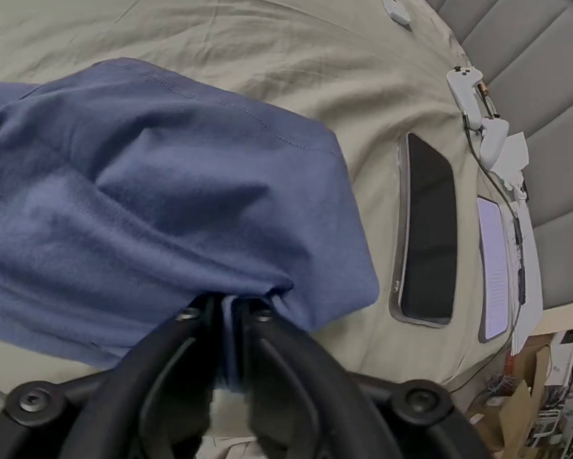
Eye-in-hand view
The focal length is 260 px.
Q1. I want to know how far point column 313, row 371 is from the camera. (Unit: mm) Answer in JSON.
A1. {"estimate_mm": 65}

Q2. Could you estimate how far point column 392, row 84 is from the camera (mm)? Answer in JSON.
A2. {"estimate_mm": 244}

Q3. Where along the depth axis is point column 19, row 172, counting from the camera (mm)? Answer in JSON.
A3. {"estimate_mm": 81}

Q4. Point column 413, row 256 or point column 403, row 49, farther from camera? Answer in JSON.
A4. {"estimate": "point column 403, row 49"}

Q5. What is the distance between the camera and point column 125, row 235 (mm)? Answer in JSON.
A5. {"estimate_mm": 99}

